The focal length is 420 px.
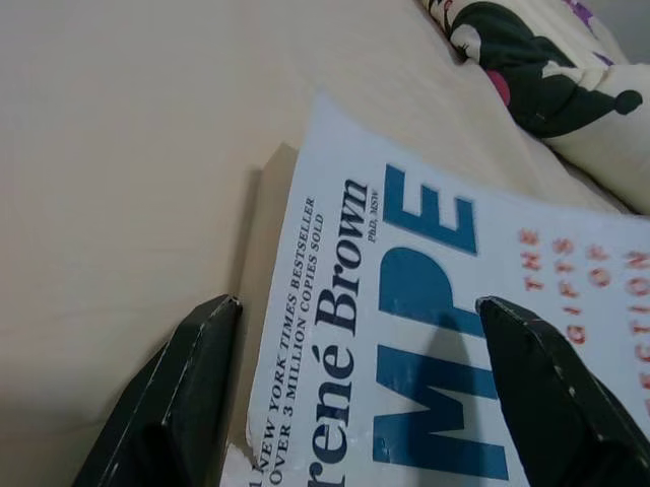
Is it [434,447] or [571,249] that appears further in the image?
[571,249]

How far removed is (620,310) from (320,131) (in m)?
0.14

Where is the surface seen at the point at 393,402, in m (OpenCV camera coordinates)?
(0.017, 0.042, 0.106)

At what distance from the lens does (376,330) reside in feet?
0.35

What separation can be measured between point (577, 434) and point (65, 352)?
0.10 m

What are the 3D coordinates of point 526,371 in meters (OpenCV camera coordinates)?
(0.042, 0.027, 0.086)

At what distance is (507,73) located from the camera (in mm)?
379

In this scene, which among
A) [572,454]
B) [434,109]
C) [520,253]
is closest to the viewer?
[572,454]

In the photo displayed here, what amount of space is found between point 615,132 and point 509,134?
11.6 centimetres

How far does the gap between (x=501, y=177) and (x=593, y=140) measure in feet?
0.52

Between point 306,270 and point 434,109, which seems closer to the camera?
point 306,270

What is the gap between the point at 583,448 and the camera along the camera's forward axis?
0.222 feet

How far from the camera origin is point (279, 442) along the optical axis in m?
0.09

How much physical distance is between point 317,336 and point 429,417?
0.04 metres

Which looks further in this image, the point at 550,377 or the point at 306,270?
the point at 306,270

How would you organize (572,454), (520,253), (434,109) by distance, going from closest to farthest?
(572,454)
(520,253)
(434,109)

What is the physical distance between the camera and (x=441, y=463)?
0.354 feet

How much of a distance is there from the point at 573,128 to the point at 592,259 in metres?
0.25

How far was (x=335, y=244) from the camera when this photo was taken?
114 millimetres

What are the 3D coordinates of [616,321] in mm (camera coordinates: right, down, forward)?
(110, 31, 157)

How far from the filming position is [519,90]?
37.7cm

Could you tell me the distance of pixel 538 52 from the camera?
372mm

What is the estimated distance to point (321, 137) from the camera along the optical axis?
12.9 cm
